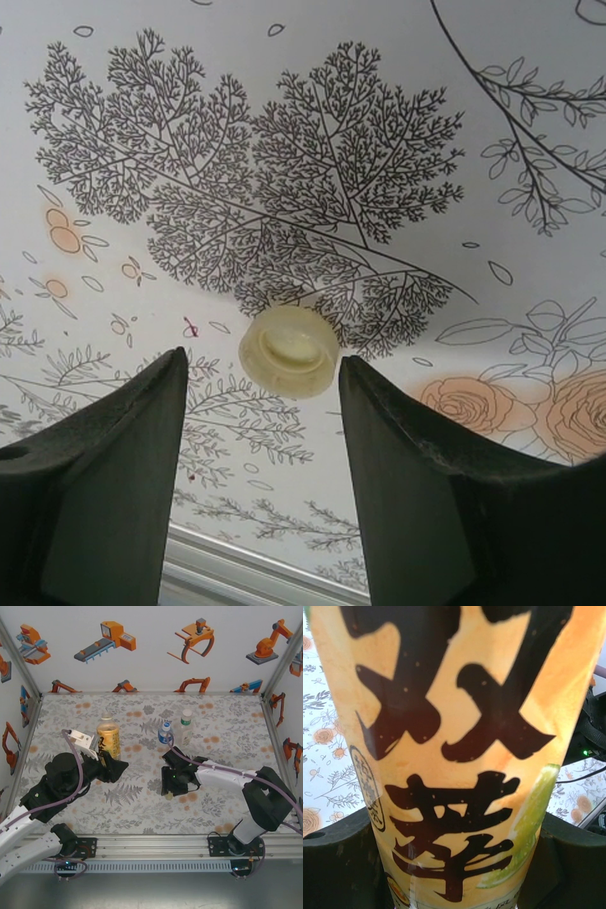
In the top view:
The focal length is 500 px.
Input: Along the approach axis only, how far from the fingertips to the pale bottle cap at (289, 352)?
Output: ~0.8 cm
